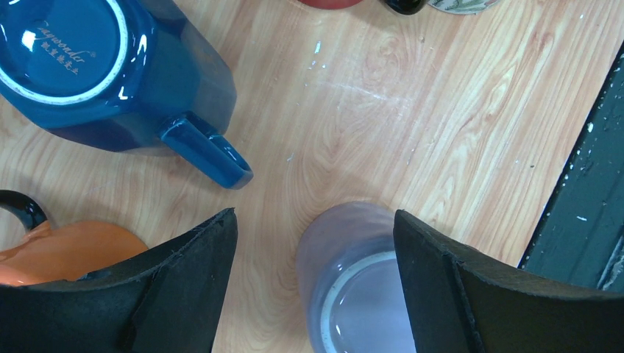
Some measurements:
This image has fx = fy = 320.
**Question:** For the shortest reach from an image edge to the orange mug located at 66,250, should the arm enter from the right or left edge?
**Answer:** left

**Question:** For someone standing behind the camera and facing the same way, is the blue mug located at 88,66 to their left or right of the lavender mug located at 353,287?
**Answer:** left

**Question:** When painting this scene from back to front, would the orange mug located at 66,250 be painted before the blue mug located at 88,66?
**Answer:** yes

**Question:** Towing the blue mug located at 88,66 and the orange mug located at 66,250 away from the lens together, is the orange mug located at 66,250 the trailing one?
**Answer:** no

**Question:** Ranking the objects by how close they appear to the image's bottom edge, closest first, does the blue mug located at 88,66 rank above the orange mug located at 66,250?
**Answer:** no

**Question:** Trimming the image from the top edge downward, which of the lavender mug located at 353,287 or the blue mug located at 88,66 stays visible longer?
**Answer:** the lavender mug

